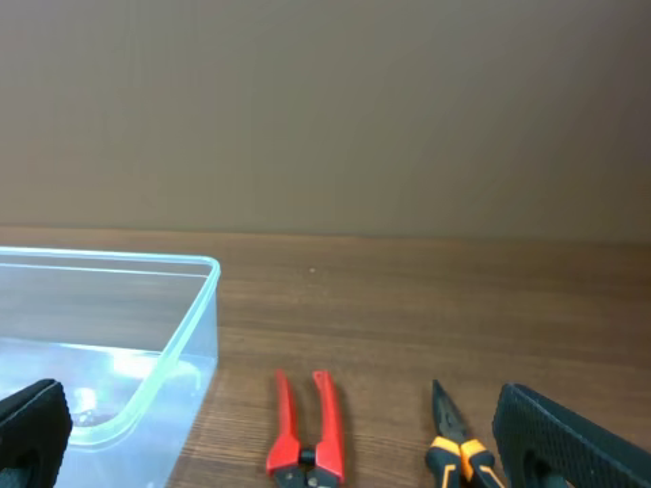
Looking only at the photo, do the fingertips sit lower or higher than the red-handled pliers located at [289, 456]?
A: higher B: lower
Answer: A
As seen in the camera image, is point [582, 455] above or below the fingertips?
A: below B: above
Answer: A
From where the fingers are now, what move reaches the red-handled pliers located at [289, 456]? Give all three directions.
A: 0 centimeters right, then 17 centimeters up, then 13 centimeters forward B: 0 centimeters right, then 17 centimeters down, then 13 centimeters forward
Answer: B
